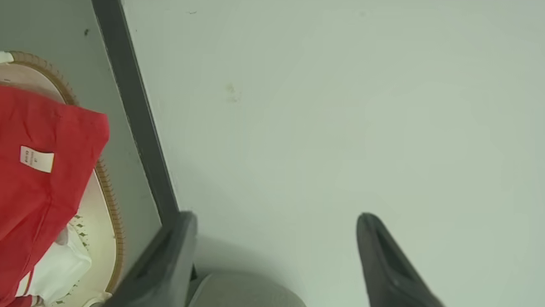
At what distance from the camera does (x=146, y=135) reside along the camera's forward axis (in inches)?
29.43

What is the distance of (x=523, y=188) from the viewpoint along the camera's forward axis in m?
0.637

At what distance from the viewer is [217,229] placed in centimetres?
80.5

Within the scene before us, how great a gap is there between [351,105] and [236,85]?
7.42 inches

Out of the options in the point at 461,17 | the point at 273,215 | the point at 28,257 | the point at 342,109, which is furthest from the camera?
the point at 273,215

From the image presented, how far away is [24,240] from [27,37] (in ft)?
0.949

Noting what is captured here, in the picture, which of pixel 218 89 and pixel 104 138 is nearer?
pixel 104 138

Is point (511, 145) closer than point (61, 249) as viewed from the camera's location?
No

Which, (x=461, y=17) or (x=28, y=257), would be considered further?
(x=461, y=17)

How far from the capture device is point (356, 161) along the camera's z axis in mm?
685

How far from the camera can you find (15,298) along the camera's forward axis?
1.346ft

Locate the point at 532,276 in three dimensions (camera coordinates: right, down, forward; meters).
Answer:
(0.469, 0.220, 0.688)

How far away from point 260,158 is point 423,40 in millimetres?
318

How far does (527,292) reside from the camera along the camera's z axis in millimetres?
702

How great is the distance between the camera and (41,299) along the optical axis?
47.5 cm

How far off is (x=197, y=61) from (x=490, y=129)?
47.1 cm

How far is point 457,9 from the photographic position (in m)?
0.571

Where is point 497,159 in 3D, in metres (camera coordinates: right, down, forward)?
(0.355, 0.010, 0.631)

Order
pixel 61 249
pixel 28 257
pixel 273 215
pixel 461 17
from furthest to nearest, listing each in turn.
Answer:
1. pixel 273 215
2. pixel 461 17
3. pixel 61 249
4. pixel 28 257

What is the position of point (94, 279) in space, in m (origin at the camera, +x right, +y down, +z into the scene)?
(-0.225, 0.159, 0.488)

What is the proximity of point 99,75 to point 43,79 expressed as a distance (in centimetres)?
31.0

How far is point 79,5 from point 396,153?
0.556 m

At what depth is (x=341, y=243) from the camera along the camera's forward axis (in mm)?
753
